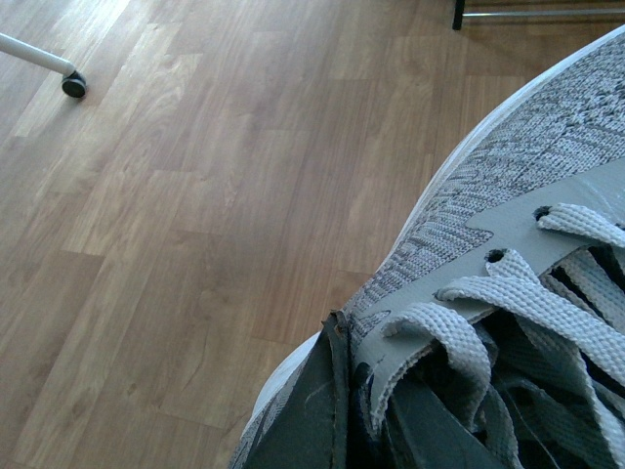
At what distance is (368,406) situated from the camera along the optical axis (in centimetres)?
6.9

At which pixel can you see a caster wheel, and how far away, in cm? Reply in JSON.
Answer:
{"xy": [73, 85], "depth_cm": 94.2}

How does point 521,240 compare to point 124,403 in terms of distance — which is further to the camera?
point 124,403

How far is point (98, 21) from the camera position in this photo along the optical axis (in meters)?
1.047

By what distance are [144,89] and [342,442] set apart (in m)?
0.998

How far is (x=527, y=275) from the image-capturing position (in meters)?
0.073

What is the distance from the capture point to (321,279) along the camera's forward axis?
592 millimetres

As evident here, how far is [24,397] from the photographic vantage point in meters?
0.630

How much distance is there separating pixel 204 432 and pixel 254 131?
1.725 ft

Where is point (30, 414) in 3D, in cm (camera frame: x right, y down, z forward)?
(-44.9, 27.7, 61.6)

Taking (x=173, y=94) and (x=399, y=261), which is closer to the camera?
(x=399, y=261)

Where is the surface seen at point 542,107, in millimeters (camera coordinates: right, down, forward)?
(63, -36, 105)

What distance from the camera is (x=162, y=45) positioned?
3.077 ft

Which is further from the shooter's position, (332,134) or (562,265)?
(332,134)

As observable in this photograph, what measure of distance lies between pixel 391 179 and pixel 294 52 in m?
0.380

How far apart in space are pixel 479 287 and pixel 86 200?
34.57 inches

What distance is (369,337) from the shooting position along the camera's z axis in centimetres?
8.3

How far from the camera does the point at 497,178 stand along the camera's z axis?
0.317ft
